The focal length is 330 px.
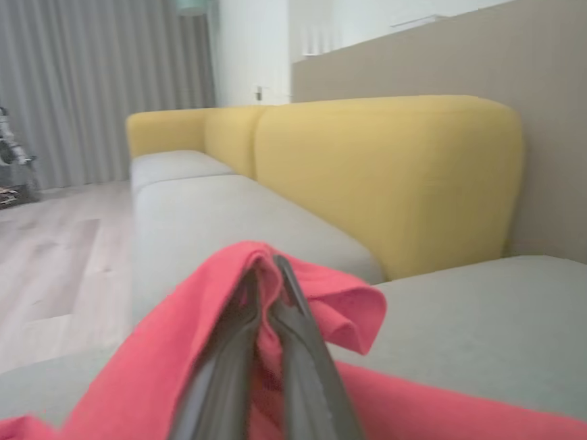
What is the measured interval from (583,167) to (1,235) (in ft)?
8.91

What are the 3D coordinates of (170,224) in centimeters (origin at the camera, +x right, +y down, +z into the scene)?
(-36.0, 1.3, 94.1)

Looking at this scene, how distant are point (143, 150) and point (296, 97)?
60.46 inches

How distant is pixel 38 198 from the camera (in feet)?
8.80

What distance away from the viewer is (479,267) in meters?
0.68

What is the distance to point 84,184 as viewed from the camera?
3273 mm

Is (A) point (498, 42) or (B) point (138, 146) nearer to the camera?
(A) point (498, 42)

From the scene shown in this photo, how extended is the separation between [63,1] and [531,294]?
3980 mm

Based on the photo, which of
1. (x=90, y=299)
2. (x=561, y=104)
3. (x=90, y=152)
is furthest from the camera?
(x=90, y=152)

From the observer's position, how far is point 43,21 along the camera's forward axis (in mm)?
2804

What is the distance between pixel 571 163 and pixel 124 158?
11.846ft

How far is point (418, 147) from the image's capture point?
28.96 inches

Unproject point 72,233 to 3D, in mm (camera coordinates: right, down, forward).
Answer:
(-1355, 82, 1898)

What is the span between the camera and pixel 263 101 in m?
2.32

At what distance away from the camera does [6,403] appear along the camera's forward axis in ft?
1.14

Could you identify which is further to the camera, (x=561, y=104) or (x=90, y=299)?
(x=90, y=299)

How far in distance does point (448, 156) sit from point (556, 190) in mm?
284

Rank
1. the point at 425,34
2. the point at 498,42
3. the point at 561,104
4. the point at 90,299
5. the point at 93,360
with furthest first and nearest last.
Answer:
the point at 90,299 > the point at 425,34 > the point at 498,42 > the point at 561,104 > the point at 93,360

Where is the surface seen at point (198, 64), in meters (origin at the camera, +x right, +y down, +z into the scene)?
(-0.997, -1.645, 3.472)

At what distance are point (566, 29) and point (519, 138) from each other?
22.8 cm

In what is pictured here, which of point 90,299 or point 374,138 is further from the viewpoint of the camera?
point 90,299

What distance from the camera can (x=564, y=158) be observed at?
758mm

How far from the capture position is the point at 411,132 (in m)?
0.75
